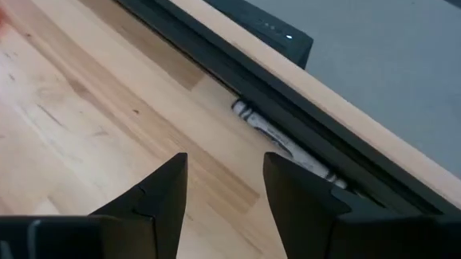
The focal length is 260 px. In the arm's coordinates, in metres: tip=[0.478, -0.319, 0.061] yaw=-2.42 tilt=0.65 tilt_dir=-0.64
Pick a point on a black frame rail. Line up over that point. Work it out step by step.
Black frame rail: pixel (373, 172)
Spot straight below the gripper: (234, 169)
Gap right in the image ≈ 0.071 m
Gap up in the image ≈ -0.004 m
Image right, in the arm's axes = (cos(yaw), sin(yaw)) = (cos(-2.42), sin(-2.42)) = (-0.751, -0.661)
Image up, in the arm's axes = (-sin(yaw), cos(yaw)) = (0.661, -0.751)
Move = gap right × image right + gap up × image up = 0.071 × (-0.751, -0.661) + (-0.004) × (0.661, -0.751) = (-0.056, -0.044) m
Goal = tip + move = (0.478, -0.319) + (-0.056, -0.044) = (0.422, -0.363) m
Length of the move = √((-0.056)² + (-0.044)²) = 0.071 m
Lined up already (within 0.02 m)? 0.071 ≥ 0.02, so no
